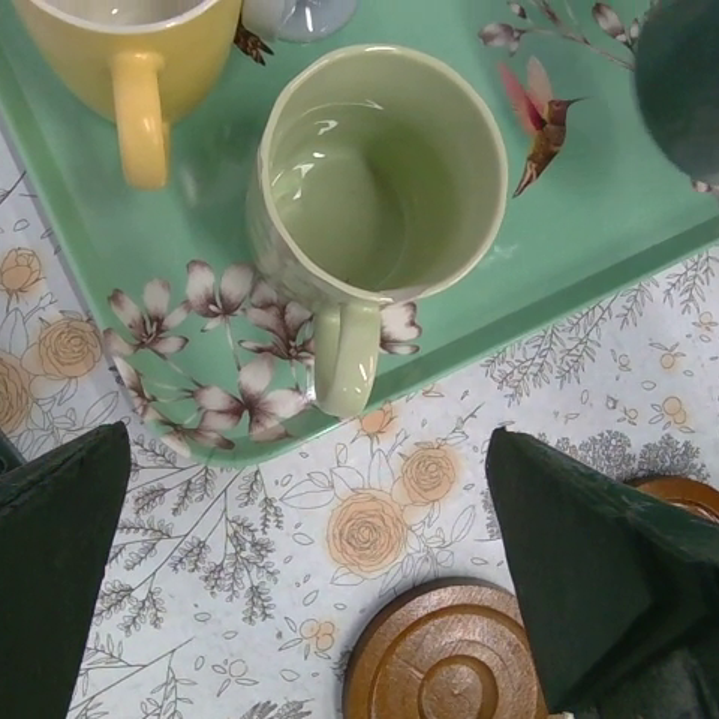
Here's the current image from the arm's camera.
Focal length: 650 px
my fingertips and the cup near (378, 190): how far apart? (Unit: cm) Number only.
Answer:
18.7
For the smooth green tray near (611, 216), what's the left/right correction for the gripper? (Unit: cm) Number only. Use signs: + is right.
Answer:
+15.5
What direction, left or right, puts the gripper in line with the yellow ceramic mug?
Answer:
left
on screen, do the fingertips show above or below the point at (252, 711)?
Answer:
above
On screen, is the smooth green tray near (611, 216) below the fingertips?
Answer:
no
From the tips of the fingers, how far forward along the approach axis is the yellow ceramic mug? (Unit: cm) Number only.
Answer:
11.9
